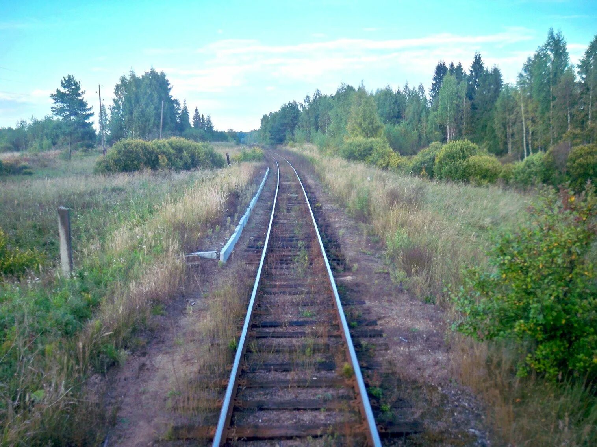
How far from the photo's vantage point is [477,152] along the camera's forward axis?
2675cm

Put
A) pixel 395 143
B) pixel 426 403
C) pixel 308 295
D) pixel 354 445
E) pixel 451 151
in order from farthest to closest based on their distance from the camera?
1. pixel 395 143
2. pixel 451 151
3. pixel 308 295
4. pixel 426 403
5. pixel 354 445

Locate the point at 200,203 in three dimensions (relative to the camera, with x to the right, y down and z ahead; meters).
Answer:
(-2.74, -0.55, 12.31)

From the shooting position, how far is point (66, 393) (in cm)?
391

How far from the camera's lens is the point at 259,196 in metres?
18.7

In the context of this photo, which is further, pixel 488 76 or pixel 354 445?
pixel 488 76

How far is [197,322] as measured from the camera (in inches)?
241

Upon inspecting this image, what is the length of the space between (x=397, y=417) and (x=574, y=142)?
34631 millimetres

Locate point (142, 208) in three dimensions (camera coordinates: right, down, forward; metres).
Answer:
(-4.48, -0.43, 12.63)

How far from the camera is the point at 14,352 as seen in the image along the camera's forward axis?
4496 millimetres

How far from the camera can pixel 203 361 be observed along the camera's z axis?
4871 mm

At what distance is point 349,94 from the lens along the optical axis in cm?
5756

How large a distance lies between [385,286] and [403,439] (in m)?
3.89

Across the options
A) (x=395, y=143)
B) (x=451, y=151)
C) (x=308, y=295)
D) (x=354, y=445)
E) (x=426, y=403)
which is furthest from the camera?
(x=395, y=143)

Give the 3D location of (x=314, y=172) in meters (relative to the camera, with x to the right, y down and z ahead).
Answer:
(1.11, -3.46, 29.97)

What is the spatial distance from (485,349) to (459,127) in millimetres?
66598

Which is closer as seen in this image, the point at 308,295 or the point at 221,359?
the point at 221,359

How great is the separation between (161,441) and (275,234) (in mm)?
7720

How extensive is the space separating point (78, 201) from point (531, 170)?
23.4m

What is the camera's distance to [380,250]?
32.3 feet

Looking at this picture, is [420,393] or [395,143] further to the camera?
[395,143]

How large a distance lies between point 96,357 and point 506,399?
165 inches

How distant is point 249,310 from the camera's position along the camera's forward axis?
6.02m
